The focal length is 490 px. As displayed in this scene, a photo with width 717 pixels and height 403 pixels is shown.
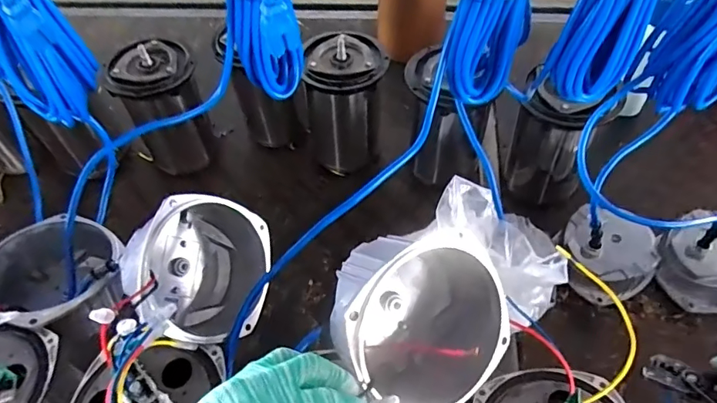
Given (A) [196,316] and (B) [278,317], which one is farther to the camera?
(B) [278,317]

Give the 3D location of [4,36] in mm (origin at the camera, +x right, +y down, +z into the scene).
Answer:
(-365, -170, 503)

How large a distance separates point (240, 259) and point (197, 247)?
0.047 metres

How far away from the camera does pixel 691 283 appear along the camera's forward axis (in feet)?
2.193

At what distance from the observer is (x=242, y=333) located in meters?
0.470

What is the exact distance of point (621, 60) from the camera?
1.522 ft

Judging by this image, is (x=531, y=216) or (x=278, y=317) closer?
(x=278, y=317)

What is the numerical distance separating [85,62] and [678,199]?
903 mm

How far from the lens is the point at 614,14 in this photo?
43.0 centimetres

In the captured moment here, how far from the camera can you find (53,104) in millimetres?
549

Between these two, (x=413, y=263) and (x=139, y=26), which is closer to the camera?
(x=413, y=263)

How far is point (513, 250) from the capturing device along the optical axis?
1.959 feet

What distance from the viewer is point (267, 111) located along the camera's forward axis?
0.887 metres

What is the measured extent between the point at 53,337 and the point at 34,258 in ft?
0.448

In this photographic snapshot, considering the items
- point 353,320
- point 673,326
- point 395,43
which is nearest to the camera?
point 353,320

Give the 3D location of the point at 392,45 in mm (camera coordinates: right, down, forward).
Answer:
(72, -335, 1050)

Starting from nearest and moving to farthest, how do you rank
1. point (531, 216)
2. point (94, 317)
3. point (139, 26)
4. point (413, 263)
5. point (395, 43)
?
point (94, 317)
point (413, 263)
point (531, 216)
point (395, 43)
point (139, 26)

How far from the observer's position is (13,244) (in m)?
0.533

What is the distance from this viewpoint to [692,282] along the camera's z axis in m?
0.666

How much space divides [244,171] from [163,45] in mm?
253

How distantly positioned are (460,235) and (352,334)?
0.107 meters

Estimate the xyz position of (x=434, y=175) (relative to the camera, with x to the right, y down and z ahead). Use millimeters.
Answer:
(129, -44, 829)

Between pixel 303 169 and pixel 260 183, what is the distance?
8.3 centimetres
